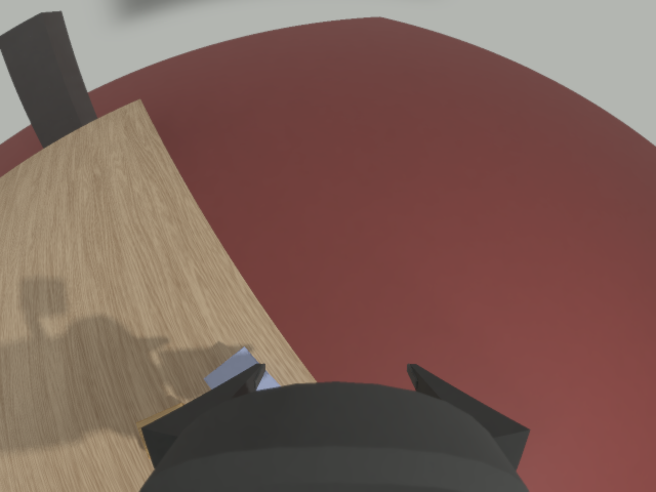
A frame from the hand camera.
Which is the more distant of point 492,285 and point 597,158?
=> point 597,158
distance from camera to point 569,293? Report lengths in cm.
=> 106.2 cm
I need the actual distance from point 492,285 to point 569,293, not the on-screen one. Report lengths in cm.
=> 38.4 cm
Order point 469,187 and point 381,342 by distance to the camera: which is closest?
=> point 381,342
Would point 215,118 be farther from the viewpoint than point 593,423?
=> yes
